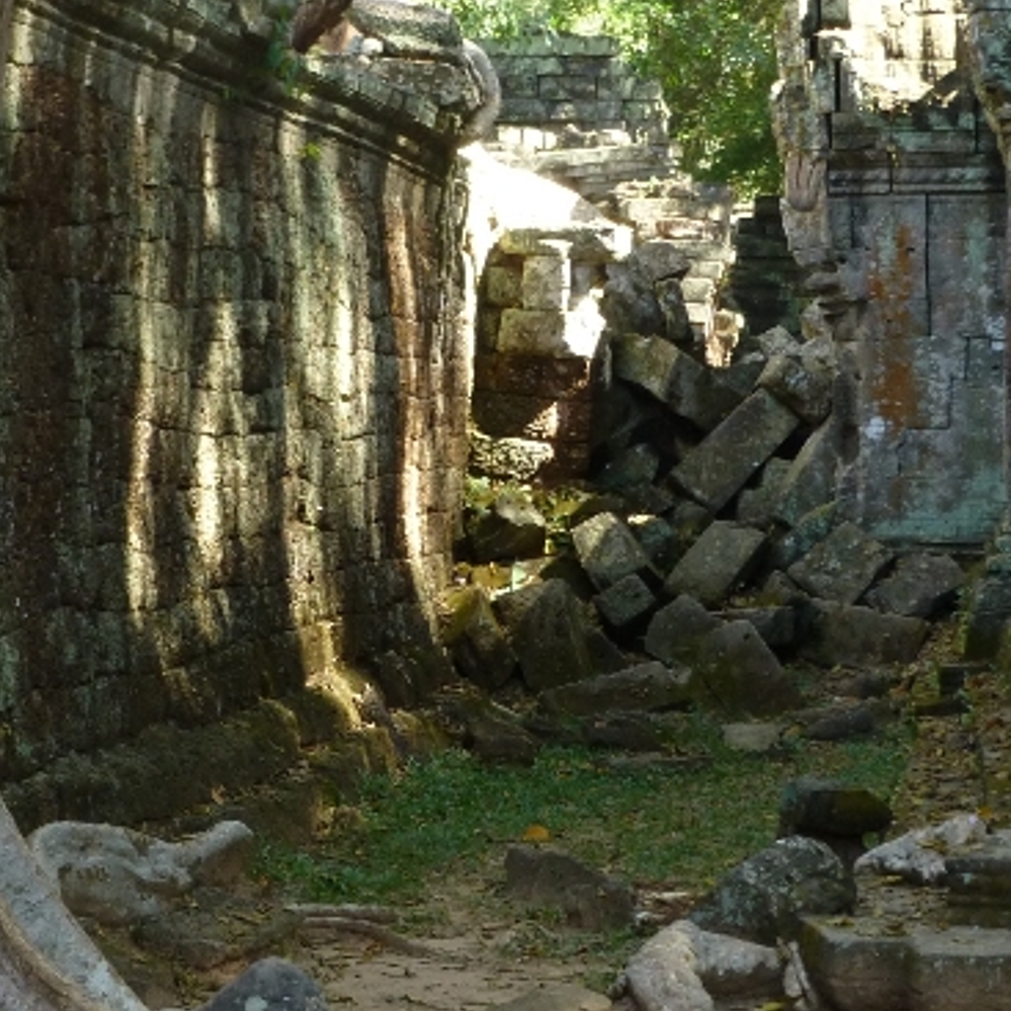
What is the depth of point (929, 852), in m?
6.32
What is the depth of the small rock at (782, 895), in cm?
618.4
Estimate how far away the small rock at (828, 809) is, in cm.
694.9
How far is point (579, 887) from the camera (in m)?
6.93
